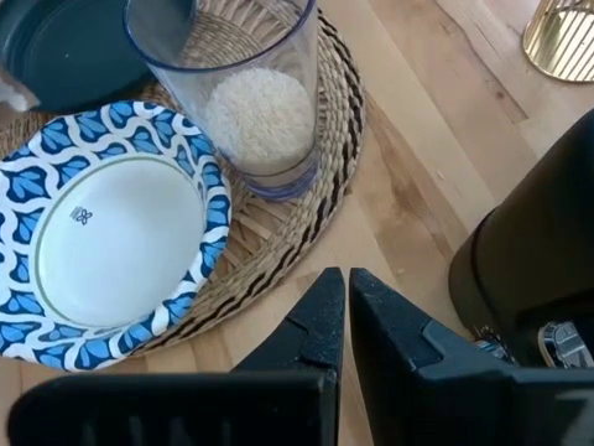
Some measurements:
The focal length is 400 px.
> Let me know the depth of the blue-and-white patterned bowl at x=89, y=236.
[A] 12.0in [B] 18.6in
A
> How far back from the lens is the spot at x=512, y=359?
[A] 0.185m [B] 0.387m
A
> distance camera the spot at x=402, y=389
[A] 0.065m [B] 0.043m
A
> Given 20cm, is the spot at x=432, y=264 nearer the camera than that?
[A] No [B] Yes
A
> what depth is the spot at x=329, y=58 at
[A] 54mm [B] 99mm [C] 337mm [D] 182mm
C
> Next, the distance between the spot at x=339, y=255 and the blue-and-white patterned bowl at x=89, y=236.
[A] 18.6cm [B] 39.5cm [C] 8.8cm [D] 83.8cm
A
